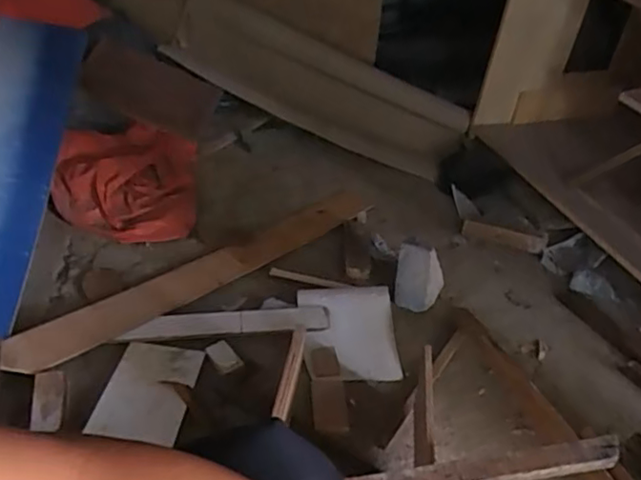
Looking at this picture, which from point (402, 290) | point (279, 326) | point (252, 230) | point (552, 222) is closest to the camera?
point (279, 326)

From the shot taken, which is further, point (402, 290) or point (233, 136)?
point (233, 136)

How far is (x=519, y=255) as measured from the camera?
1.383 meters

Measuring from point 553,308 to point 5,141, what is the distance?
1.196 m

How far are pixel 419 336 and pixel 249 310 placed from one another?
1.081 ft

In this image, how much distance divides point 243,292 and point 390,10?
1231mm

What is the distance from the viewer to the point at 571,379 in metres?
1.105

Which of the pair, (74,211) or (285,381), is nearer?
(285,381)

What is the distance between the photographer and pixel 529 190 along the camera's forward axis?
1.539 metres

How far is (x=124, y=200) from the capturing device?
4.252ft

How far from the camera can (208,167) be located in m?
1.458

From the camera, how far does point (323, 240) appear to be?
1.349 m

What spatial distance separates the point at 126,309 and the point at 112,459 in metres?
0.843

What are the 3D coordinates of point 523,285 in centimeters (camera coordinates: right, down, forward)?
(44.5, 9.9, 131.1)

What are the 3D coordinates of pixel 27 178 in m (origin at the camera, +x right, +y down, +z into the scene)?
(-0.589, -0.124, 1.207)

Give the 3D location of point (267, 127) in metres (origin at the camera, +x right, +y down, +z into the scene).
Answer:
(-0.149, -0.317, 1.682)

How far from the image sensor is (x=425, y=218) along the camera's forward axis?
1.459m

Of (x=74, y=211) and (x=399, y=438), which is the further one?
(x=74, y=211)

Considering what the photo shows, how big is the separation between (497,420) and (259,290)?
49.7cm

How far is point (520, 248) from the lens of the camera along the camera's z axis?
4.592 ft

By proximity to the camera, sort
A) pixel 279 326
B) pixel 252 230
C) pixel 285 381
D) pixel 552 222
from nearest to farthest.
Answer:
pixel 285 381
pixel 279 326
pixel 252 230
pixel 552 222

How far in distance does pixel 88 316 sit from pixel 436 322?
0.651m

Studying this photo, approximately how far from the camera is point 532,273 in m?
1.337
